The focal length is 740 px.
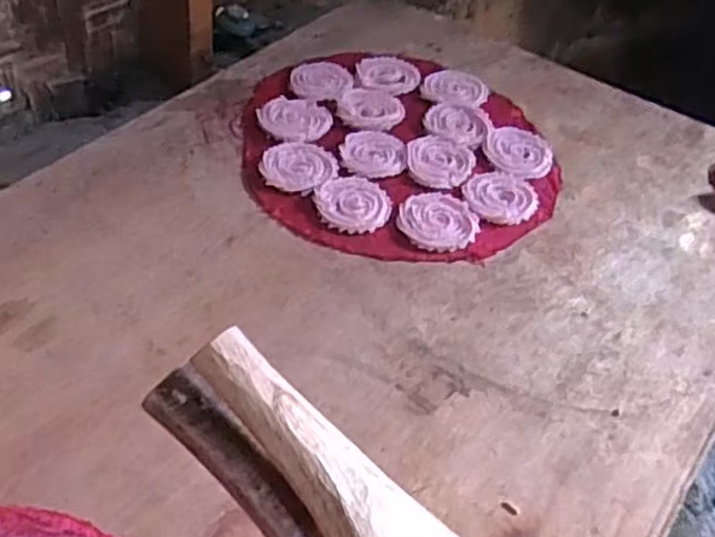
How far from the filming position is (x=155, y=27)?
95.1cm

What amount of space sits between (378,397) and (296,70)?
0.465 m

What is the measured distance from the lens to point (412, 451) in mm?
553

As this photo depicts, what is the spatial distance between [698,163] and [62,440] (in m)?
0.696

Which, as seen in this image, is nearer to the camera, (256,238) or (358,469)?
(358,469)

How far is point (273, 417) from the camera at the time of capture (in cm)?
29.2

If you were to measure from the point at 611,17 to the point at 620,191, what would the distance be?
1.283 m

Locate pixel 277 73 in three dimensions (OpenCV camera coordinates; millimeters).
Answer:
(-97, -235, 891)

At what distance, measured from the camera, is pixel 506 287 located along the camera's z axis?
2.218ft

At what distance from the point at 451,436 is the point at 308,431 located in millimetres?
293

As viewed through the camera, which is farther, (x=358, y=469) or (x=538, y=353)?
(x=538, y=353)

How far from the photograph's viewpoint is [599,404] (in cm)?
59.1

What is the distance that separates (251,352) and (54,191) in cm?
50.3

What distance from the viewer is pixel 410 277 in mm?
676

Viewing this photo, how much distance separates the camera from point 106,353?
59.5 centimetres

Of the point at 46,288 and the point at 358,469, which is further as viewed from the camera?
the point at 46,288

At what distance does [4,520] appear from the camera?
47.1 centimetres

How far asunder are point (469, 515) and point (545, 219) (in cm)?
33.1

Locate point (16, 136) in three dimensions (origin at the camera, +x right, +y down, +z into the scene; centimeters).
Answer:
(-41.2, -16.0, 89.2)

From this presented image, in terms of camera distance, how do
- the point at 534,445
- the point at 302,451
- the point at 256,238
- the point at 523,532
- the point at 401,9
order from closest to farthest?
1. the point at 302,451
2. the point at 523,532
3. the point at 534,445
4. the point at 256,238
5. the point at 401,9

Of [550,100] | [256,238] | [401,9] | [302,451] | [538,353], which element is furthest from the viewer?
[401,9]

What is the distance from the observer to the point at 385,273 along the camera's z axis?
0.679 m

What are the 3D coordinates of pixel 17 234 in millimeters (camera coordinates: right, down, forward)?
(-313, -32, 679)
